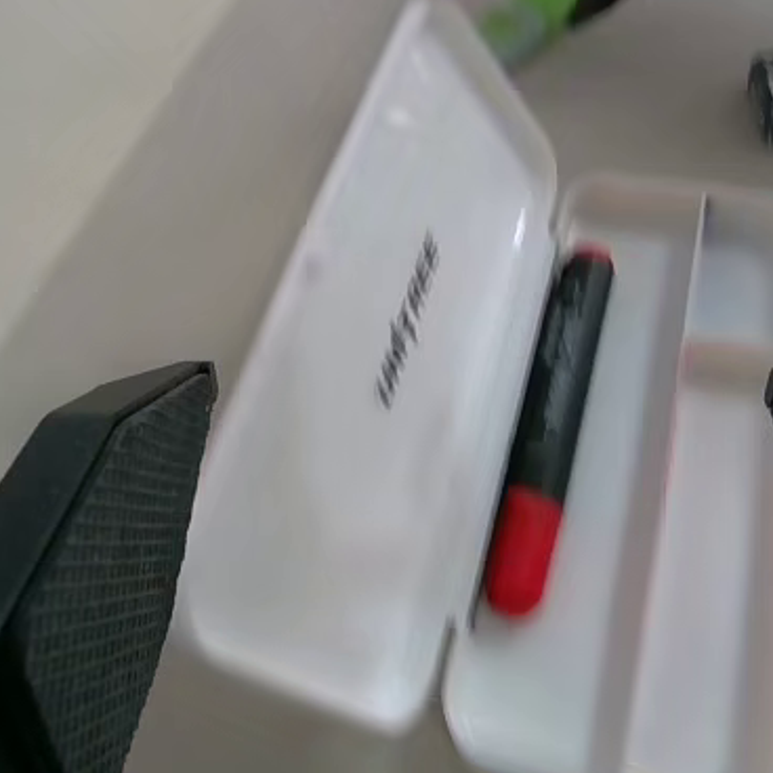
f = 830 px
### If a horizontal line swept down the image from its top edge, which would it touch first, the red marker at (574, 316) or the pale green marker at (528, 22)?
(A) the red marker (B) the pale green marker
B

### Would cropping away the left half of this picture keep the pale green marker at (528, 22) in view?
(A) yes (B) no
A

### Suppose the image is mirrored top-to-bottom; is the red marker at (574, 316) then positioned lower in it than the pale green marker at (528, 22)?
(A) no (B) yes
A

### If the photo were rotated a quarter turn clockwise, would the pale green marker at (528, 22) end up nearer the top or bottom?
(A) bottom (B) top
A

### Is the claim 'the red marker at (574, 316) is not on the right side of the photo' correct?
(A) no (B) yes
A

